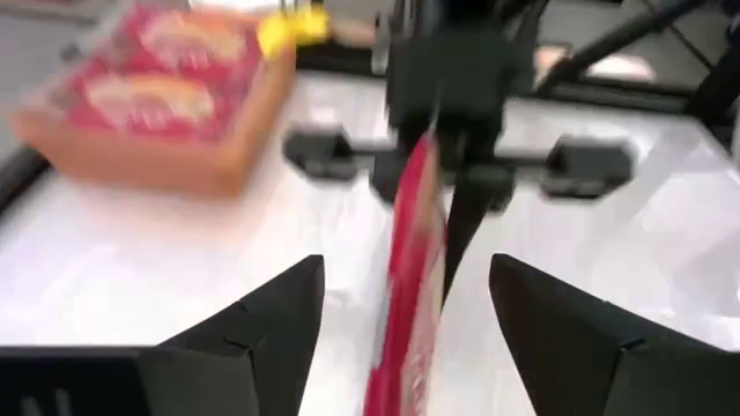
Prompt: So how far away from us is point <294, 377> in this picture?
(A) 35.2 cm (B) 8.1 cm (C) 16.9 cm
Response: (B)

Prompt: Quick check: how far is point <711, 191> from point <275, 338>?
(A) 51.4 cm (B) 30.6 cm (C) 18.2 cm (D) 86.3 cm
Response: (A)

Prompt: Point <317, 41> and point <275, 338>: which is further from the camera?
(A) point <317, 41> (B) point <275, 338>
Response: (A)

Prompt: What's the camera depth reading for point <592, 348>?
(A) 12.8 cm (B) 3.2 cm (C) 25.6 cm (D) 6.4 cm
Response: (D)

Prompt: How much distance separates the camera from point <113, 114>?
(A) 31.5 cm (B) 20.3 cm
Response: (A)

